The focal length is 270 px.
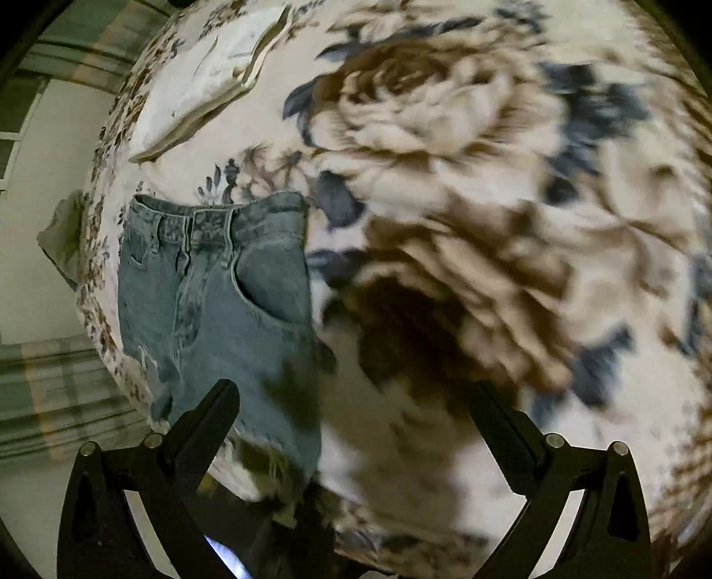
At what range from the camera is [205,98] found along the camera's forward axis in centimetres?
18.3
